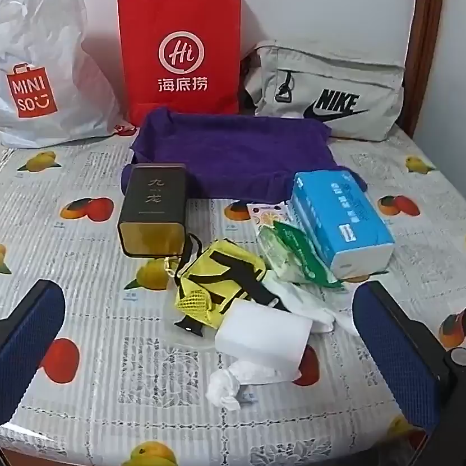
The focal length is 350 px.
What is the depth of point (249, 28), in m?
0.716
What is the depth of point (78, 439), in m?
0.236
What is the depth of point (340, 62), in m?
0.638
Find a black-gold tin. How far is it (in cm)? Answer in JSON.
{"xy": [153, 210], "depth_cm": 40.5}
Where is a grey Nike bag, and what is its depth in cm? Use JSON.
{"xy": [327, 87], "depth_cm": 64.0}
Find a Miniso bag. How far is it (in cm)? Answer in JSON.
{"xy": [41, 64], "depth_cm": 50.9}
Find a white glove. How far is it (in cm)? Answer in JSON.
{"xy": [313, 300], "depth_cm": 35.7}
